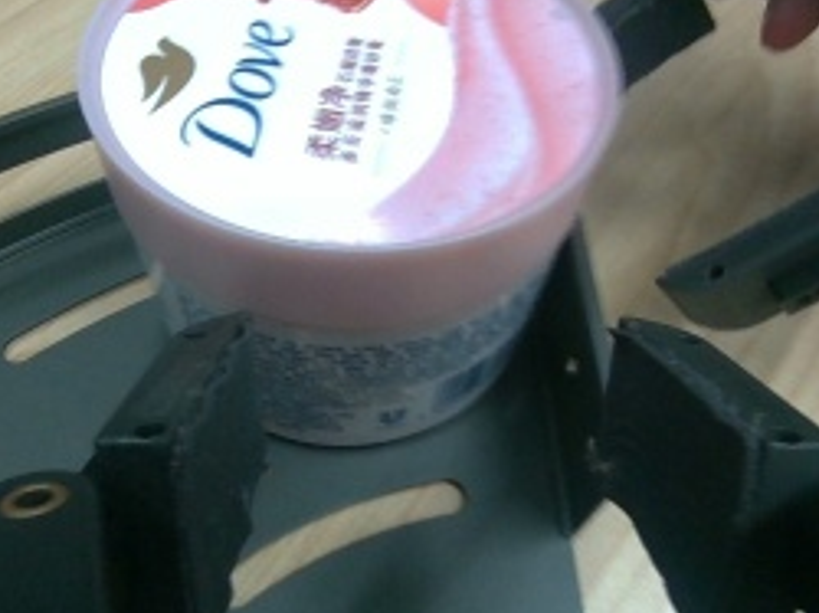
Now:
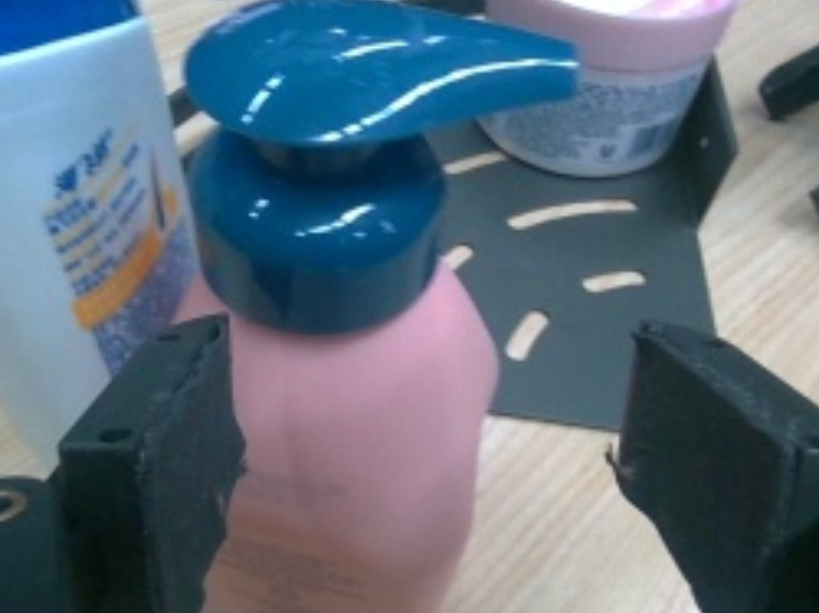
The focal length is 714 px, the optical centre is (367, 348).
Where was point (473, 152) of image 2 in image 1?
hidden
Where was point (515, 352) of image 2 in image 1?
out of view
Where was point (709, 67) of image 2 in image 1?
[568, 237]
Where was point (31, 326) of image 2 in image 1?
out of view
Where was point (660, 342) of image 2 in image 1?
on the gripper
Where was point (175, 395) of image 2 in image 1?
on the gripper
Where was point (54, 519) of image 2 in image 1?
on the gripper
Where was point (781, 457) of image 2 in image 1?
on the gripper
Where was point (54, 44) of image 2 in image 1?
out of view
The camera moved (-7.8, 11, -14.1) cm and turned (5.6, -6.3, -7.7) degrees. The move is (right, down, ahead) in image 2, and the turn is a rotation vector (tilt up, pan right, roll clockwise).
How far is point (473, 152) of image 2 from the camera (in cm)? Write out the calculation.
Match in image 1: hidden, so can't triangulate
Estimated depth ~ 30.9 cm
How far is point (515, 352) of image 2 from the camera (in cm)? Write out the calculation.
Match in image 1: out of view, so can't triangulate
Estimated depth ~ 24.4 cm
